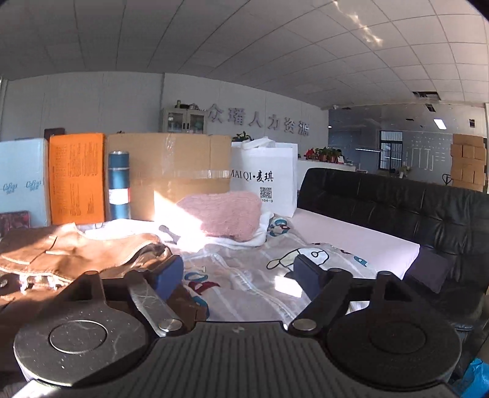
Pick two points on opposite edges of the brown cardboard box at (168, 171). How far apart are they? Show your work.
True span ≈ 24.3 cm
Endpoints: (168, 133), (168, 208)
Apparent span = 208 − 133 = 75 px
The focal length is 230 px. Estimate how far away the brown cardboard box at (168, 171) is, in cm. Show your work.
Depth = focal length × true span ÷ apparent span = 230 × 24.3 ÷ 75 = 74.5 cm
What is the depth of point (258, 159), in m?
0.806
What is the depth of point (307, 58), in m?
2.940
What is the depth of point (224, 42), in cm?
265.5
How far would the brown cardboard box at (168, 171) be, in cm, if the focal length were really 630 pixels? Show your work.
Depth = focal length × true span ÷ apparent span = 630 × 24.3 ÷ 75 = 204.1 cm
